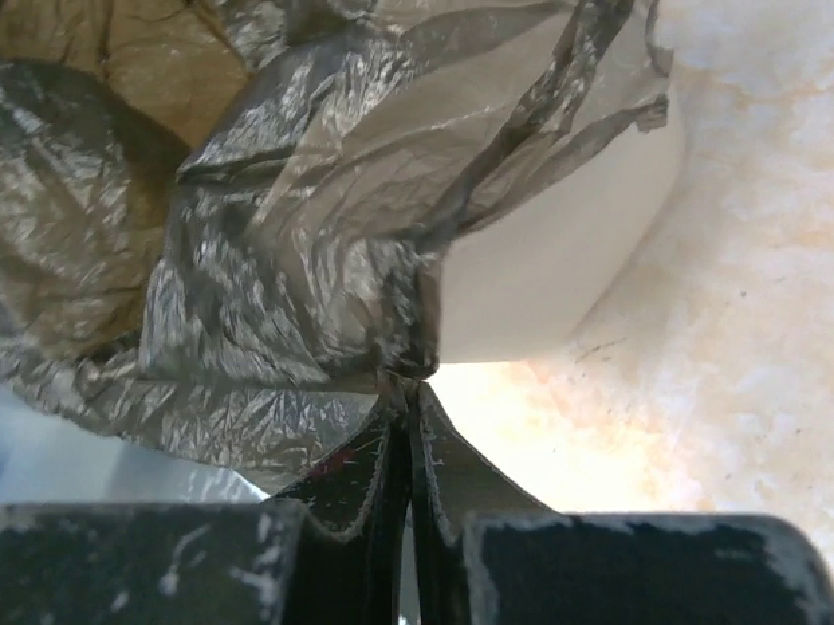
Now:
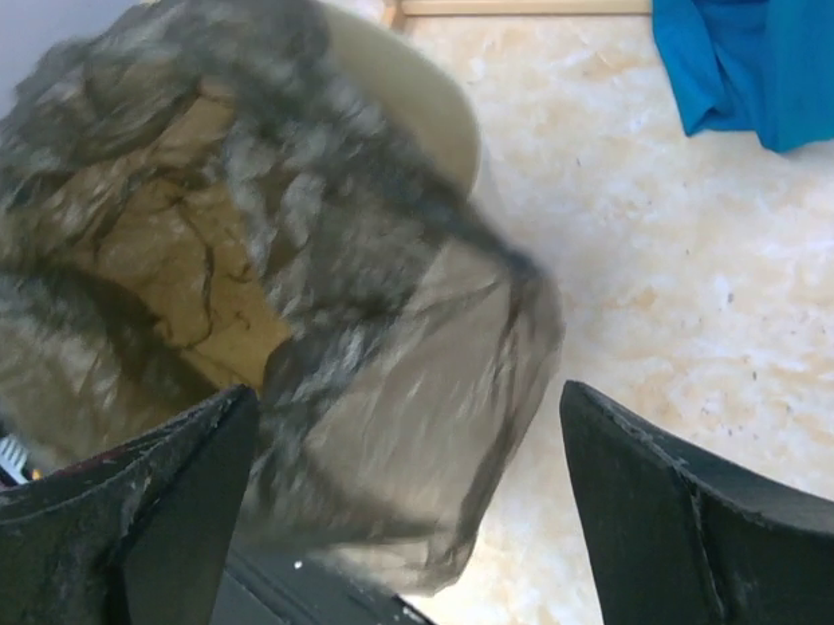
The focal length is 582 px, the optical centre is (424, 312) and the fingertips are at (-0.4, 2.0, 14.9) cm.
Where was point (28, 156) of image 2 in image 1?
out of view
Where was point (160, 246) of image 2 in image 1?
[181, 60]
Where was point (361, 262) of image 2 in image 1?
out of view
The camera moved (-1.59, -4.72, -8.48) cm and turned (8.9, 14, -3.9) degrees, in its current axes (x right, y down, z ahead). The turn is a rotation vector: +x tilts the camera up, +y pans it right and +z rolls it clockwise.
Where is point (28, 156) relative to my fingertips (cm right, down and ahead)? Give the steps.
Match in image 1: out of view, so can't triangulate
Depth ≈ 25.5 cm
Right of the camera ≈ -17.6 cm
Down from the camera ≈ -6.9 cm
Offset = (right, down, depth) − fingertips = (-17.6, -6.9, 25.5) − (-0.4, 2.0, 14.9) = (-17.2, -8.9, 10.6) cm
If I closed now, would that point be between the fingertips? no
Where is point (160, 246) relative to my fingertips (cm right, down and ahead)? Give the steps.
Match in image 1: (181, 60)
Lens distortion: small
Corrected for the turn = (181, 60) rotated by (-8.9, -14, 3.9) degrees = (30, 113)
Parallax in y = 113 − 246 = -133 px
Pixels from centre = 113 − 312 = -199 px
Depth = (focal length × move down − pixels from centre × move ahead) / parallax = (582 × (-4.72) − (-199) × (-8.48)) / (-133) = (-2747.04 − 1687.52) / (-133) = -4434.56 / (-133) = 33.3 cm
Right of the camera = (x − centre x) × depth / focal length = (160 − 424) × 33.3 / 582 = -15.1 cm
Down from the camera = (y − centre y) × depth / focal length = (246 − 312) × 33.3 / 582 = -3.8 cm
Offset = (right, down, depth) − fingertips = (-15.1, -3.8, 33.3) − (-0.4, 2.0, 14.9) = (-14.7, -5.8, 18.4) cm
If I closed now, would that point be between the fingertips? no
